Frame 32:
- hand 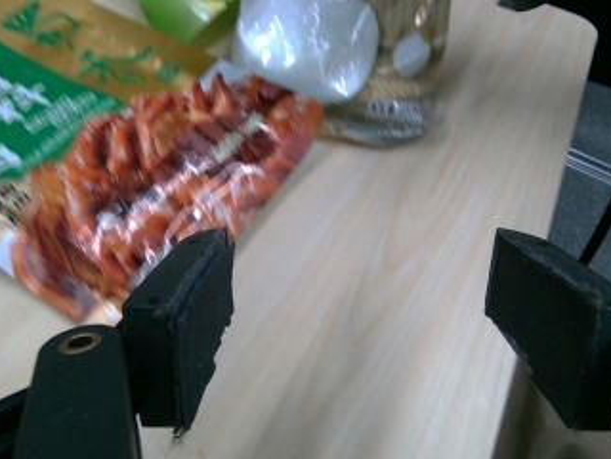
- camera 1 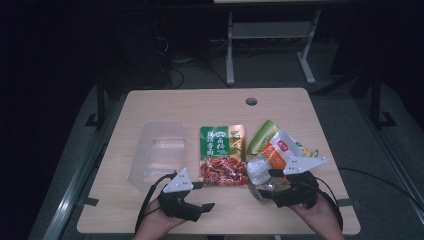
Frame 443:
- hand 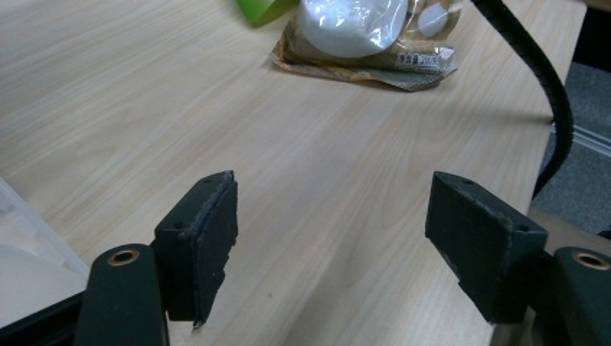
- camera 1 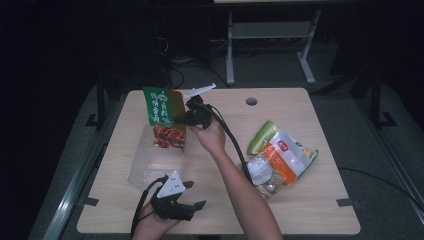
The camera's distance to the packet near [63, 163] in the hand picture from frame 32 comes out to 0.205 metres.
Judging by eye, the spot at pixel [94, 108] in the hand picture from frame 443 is 0.222 metres from the camera.
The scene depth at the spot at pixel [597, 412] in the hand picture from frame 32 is 0.069 metres.
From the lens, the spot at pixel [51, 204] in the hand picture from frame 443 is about 0.177 metres away.
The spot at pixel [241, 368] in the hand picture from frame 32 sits 0.172 metres from the camera.
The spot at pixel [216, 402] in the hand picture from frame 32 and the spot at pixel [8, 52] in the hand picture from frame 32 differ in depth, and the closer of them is the spot at pixel [216, 402] in the hand picture from frame 32.
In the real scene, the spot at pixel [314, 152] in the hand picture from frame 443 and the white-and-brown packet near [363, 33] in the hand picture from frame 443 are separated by 0.101 metres, point to point.
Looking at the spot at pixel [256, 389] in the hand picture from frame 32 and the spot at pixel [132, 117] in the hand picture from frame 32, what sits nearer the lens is the spot at pixel [256, 389] in the hand picture from frame 32.
